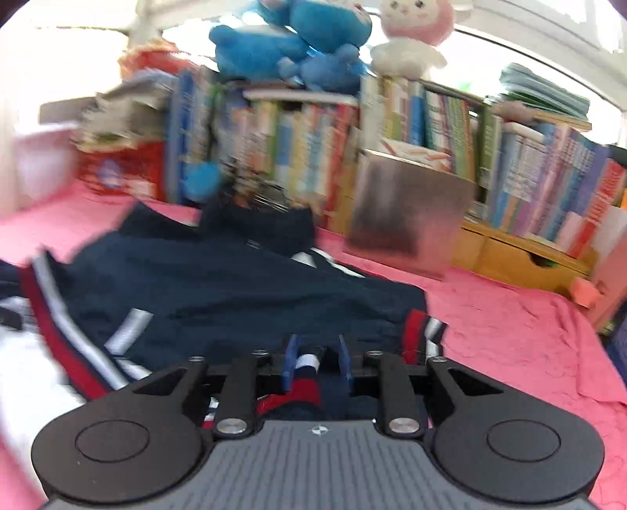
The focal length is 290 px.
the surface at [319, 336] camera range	22.1 centimeters
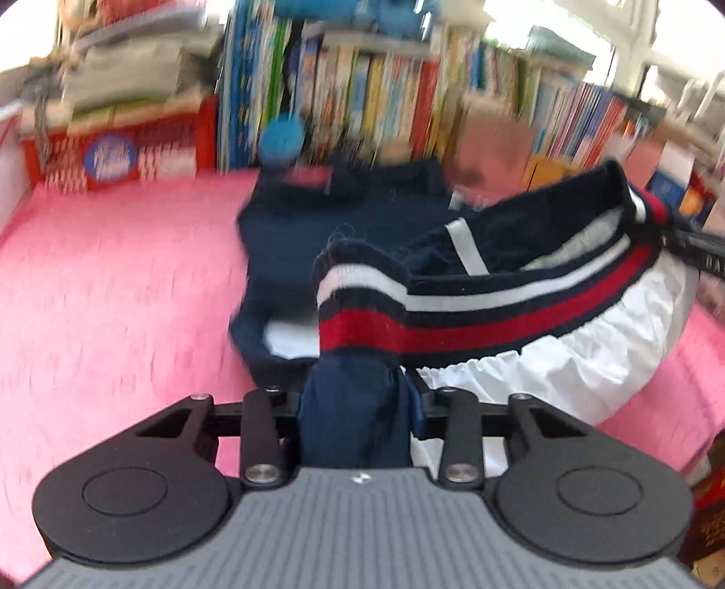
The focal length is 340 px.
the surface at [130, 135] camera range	38.8 centimeters
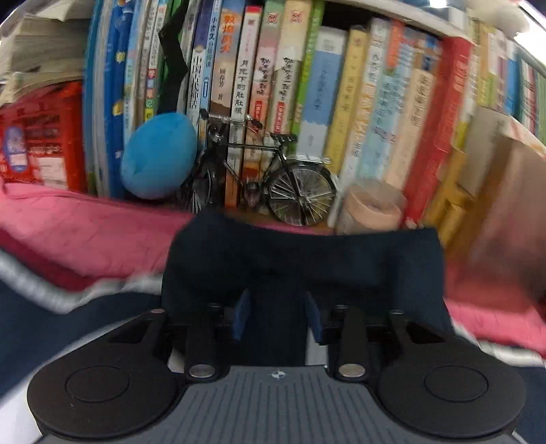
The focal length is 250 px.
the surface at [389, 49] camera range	17.8 centimeters
